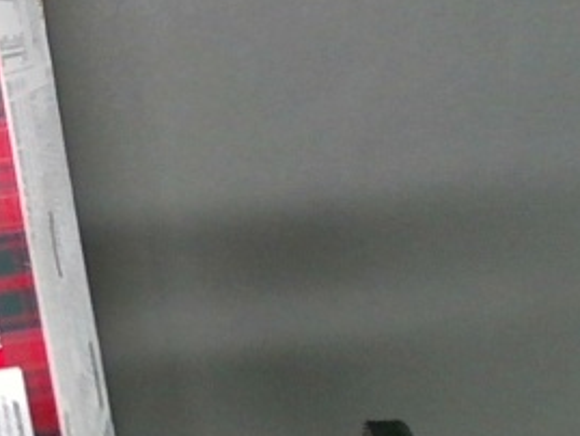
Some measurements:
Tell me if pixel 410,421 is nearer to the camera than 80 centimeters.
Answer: Yes
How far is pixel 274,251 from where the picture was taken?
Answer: It's roughly 32.8 centimeters from the lens.
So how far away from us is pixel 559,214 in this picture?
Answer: The depth is 33.6 centimeters.
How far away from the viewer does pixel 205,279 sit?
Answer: I'd say 32.8 centimeters.
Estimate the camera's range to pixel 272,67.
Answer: 31.2 centimeters or so.
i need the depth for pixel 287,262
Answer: It's roughly 33.0 centimeters from the lens.
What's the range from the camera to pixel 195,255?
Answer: The camera is 32.5 centimeters from pixel 195,255.
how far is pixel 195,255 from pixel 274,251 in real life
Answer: Estimated: 3.1 centimeters.
